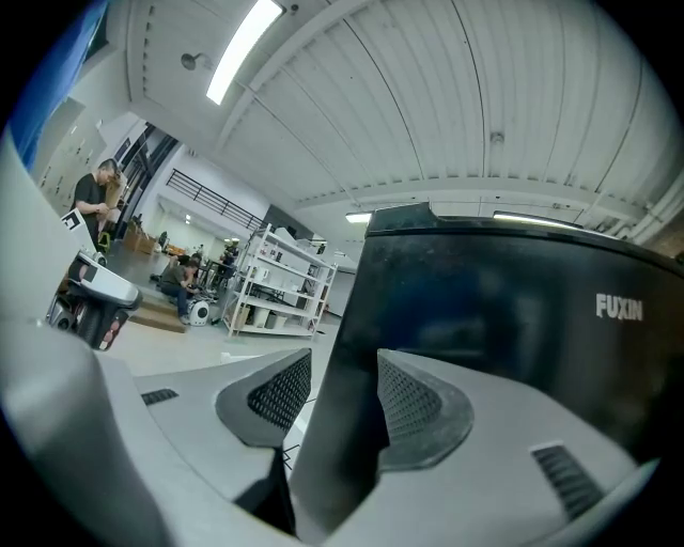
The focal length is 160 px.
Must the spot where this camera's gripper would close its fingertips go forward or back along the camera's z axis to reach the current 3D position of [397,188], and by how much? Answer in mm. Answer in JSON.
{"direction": "forward", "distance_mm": 2000}

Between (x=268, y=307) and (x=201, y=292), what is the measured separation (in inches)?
57.91

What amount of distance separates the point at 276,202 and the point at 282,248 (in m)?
1.190

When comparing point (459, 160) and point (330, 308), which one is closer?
point (459, 160)

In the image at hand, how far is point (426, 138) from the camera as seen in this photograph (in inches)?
51.62

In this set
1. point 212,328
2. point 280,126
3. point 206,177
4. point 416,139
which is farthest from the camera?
point 206,177

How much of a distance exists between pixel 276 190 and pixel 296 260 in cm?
162.8

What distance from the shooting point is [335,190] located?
2.778 m

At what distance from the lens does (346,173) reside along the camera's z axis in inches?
89.45

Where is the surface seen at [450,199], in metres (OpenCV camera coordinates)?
(1.497, -1.018, 1.946)

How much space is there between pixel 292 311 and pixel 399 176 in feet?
10.547

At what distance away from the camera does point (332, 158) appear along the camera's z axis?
203.9 cm

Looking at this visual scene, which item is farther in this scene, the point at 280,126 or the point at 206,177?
the point at 206,177

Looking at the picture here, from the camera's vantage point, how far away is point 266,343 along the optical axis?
2.766m

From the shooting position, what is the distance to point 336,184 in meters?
2.591

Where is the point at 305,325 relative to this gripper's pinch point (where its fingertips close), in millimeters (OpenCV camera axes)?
(-982, 1322, 3895)

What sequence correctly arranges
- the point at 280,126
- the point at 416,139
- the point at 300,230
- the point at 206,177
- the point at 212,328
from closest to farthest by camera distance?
the point at 416,139
the point at 280,126
the point at 212,328
the point at 206,177
the point at 300,230

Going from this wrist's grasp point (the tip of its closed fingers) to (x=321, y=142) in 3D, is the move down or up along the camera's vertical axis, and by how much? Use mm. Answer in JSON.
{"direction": "up", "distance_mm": 1745}

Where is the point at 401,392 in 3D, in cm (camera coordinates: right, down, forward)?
(3.2, 6.7, 7.6)

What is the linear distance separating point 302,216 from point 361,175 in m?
2.154

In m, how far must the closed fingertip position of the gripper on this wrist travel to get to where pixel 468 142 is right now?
2.114

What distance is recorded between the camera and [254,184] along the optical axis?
2921mm

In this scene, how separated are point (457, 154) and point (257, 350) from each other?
12.787ft

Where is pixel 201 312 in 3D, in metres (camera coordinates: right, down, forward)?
(-2.357, 0.678, 2.158)

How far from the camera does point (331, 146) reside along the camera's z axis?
1839mm

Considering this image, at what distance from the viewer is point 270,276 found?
3072mm

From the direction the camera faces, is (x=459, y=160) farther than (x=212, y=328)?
No
